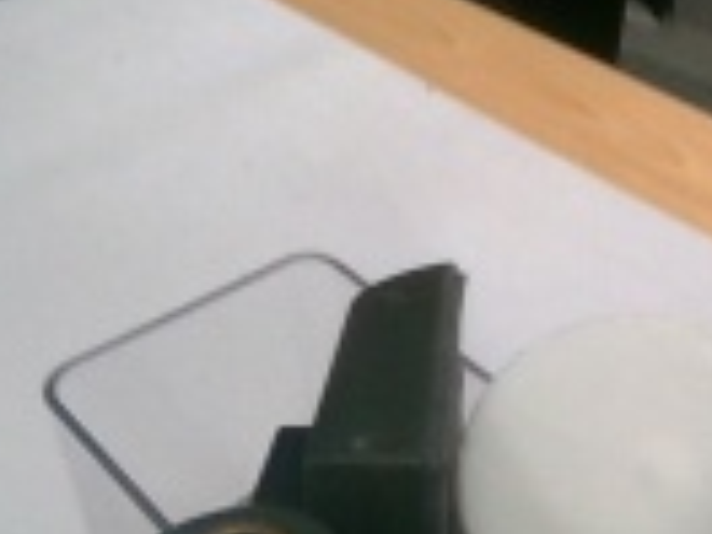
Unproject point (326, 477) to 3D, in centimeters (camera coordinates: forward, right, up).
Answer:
(7.5, -0.2, -1.3)

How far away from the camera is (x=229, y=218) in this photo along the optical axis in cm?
42.6

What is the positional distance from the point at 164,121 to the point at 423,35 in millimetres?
160

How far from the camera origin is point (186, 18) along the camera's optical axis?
1.824 ft

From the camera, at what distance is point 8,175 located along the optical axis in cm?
45.4

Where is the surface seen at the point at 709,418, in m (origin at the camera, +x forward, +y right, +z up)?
(0.086, 0.027, -0.011)

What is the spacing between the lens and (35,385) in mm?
361

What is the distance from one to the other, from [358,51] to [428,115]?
64 mm

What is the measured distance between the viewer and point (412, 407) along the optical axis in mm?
81

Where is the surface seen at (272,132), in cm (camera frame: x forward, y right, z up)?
(47.3, -3.1, 5.3)

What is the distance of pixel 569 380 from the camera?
0.291ft

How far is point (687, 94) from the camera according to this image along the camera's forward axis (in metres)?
1.833

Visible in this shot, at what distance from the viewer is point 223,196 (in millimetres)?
437

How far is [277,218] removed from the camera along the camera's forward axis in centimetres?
42.5
